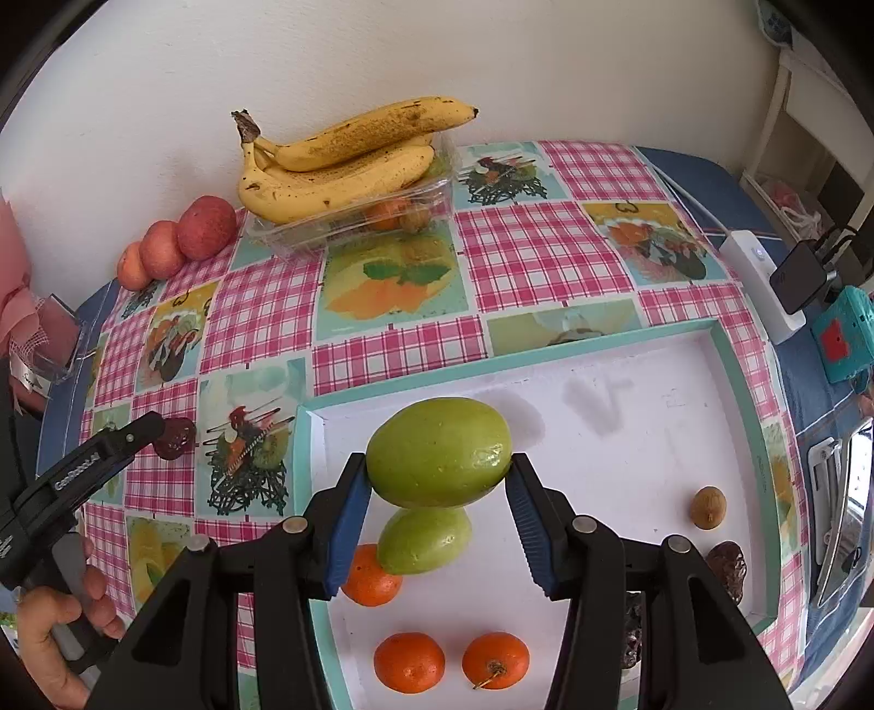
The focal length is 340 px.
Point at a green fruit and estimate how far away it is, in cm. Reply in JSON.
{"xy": [441, 452], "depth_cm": 10.3}
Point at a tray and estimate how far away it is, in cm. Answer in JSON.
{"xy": [626, 422], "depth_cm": 18.8}
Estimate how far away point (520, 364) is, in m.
0.19
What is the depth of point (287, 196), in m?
0.22
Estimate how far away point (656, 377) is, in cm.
19.5
